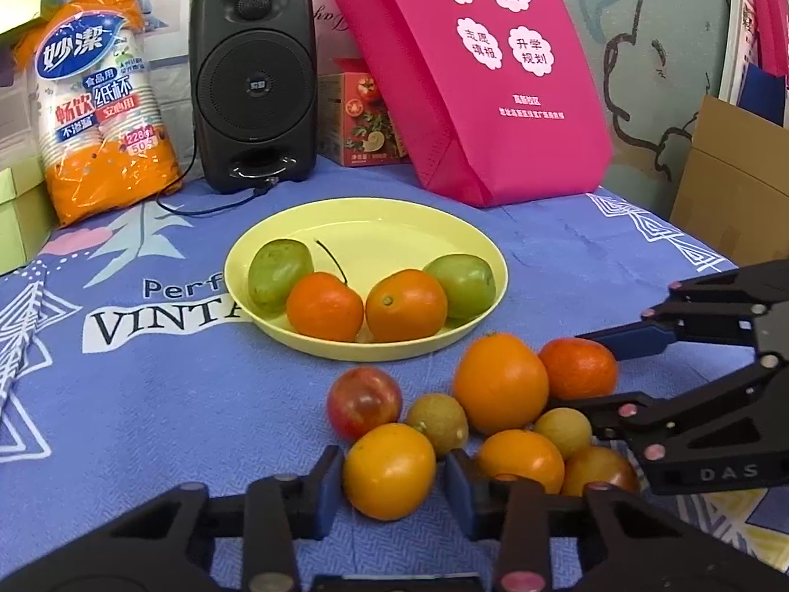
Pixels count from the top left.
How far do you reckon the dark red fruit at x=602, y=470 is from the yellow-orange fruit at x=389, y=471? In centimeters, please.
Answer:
7.7 centimeters.
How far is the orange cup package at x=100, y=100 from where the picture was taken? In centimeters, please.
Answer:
29.8 centimeters.
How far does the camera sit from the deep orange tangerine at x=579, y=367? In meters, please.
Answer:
0.182 meters.
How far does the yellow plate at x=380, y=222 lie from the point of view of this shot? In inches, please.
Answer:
13.4 inches.
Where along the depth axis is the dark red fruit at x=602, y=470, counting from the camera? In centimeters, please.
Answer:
13.9 centimeters.
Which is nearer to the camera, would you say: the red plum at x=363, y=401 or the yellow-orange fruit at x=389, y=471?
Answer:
The yellow-orange fruit.
